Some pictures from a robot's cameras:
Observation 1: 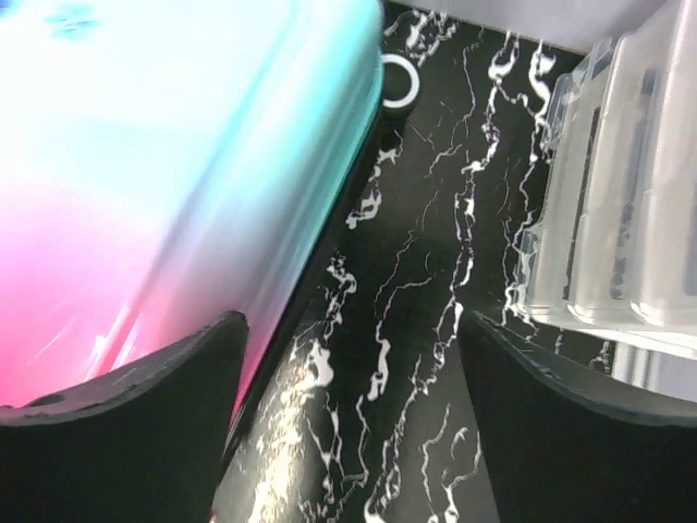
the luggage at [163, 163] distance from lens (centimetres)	13.9
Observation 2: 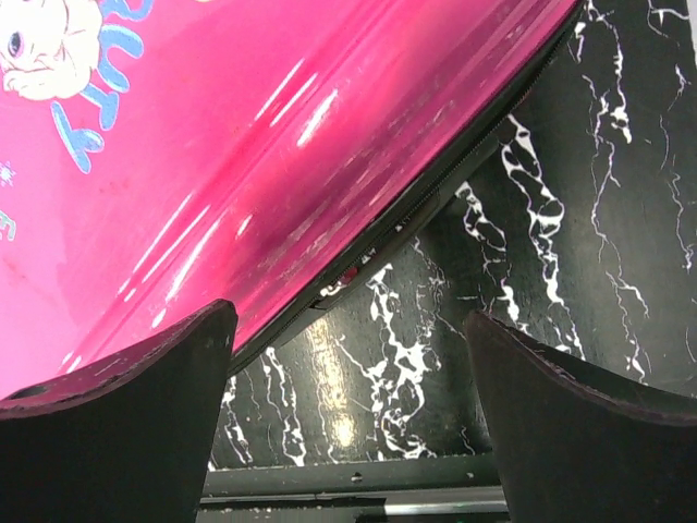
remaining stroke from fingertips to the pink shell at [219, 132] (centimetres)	5.0
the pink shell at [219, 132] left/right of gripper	left
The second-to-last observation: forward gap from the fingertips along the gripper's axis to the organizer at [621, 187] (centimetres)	15.2
